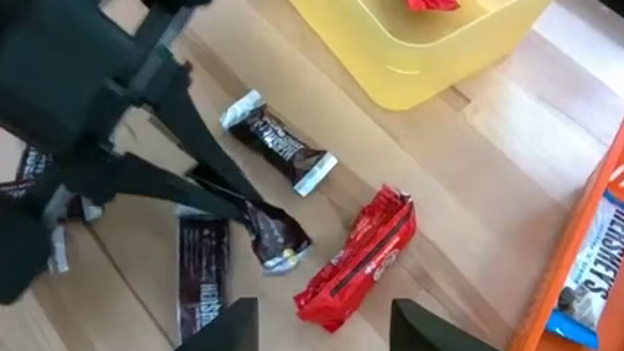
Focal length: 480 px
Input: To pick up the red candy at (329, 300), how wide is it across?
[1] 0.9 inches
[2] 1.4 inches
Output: 1
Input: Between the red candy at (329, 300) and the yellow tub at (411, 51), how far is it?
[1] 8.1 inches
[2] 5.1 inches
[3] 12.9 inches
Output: 2
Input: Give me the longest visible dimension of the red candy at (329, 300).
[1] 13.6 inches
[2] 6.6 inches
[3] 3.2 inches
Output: 3
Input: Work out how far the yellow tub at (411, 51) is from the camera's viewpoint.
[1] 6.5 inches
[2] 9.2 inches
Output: 2
